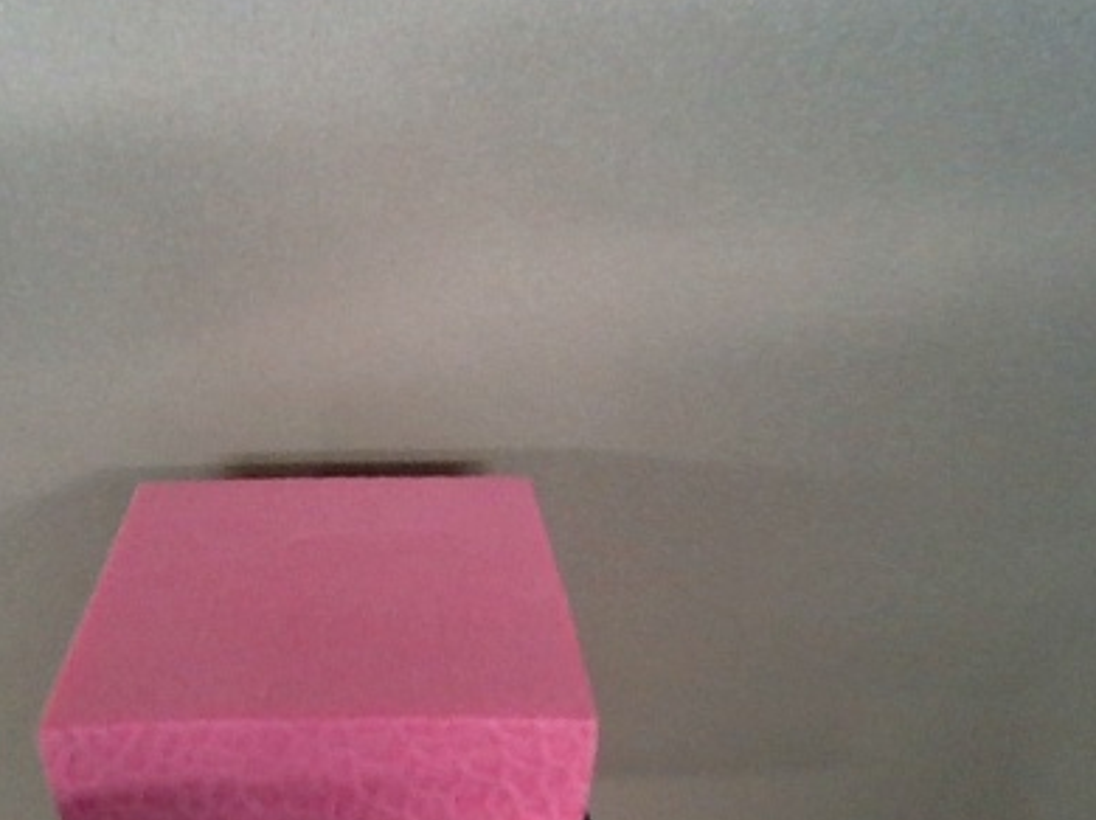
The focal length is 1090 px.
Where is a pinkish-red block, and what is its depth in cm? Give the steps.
Pixel: (321, 731)
Endpoints: (51, 783), (588, 783)
Size in pixels = 588 - 51 = 537 px
Actual size: about 5.8 cm
Distance from the camera = focal length * actual size / size in pixels = 1090 * 5.8 / 537 = 11.8 cm
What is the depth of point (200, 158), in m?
0.160
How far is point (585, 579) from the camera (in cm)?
18.8
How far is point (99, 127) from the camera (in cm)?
15.8
